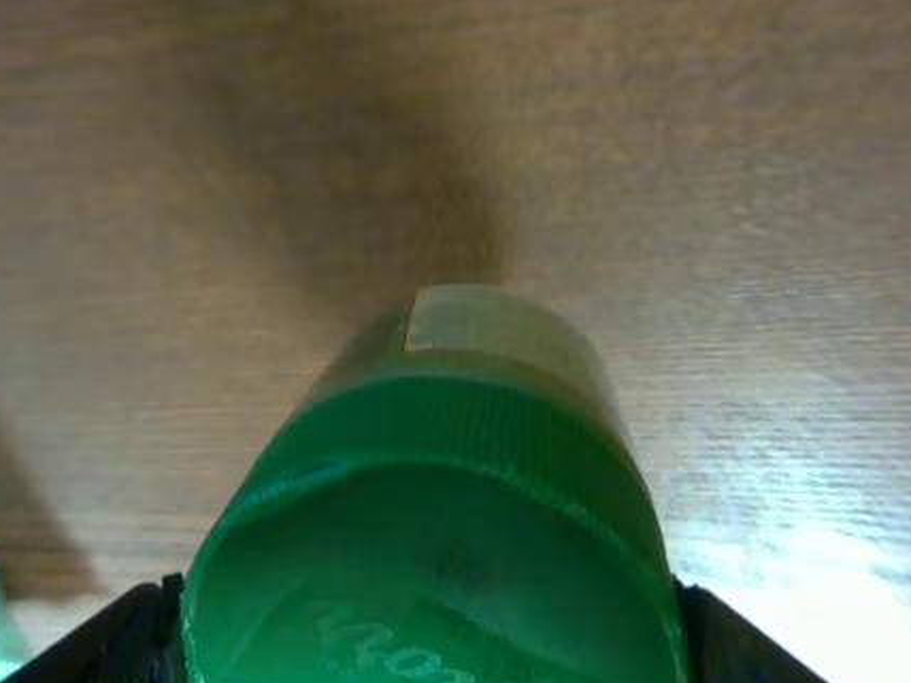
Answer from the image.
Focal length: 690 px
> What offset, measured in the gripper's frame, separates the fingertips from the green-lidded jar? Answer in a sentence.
Along the gripper's own axes, the green-lidded jar is offset from the fingertips by 0.003 m right, 0.014 m up and 0.012 m back.
